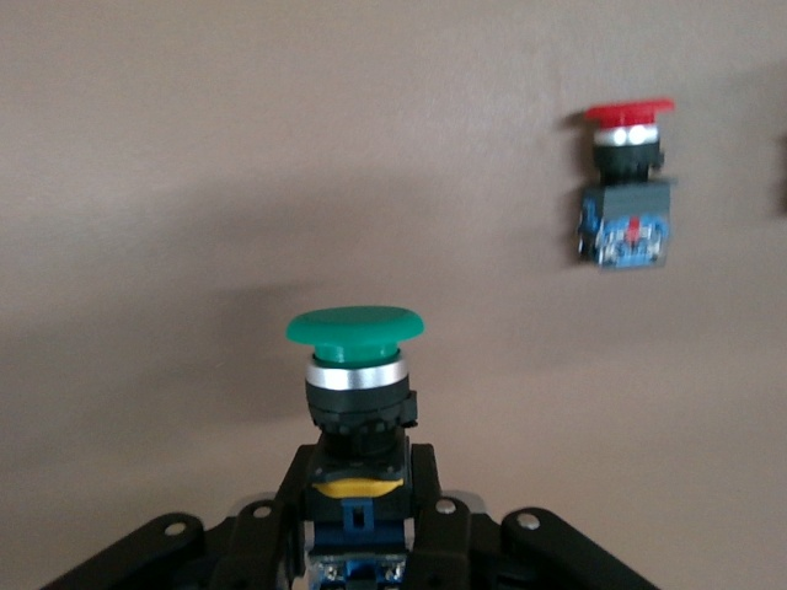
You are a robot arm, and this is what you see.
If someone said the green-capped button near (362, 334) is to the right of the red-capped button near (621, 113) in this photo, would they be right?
No.

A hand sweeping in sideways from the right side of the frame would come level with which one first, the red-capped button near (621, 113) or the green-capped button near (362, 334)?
The red-capped button.

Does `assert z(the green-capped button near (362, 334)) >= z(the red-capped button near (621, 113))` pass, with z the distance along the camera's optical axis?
No.

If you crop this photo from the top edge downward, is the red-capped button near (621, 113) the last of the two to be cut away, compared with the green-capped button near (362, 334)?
No.

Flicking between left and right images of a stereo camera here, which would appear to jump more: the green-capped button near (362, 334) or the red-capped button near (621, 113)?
The green-capped button.

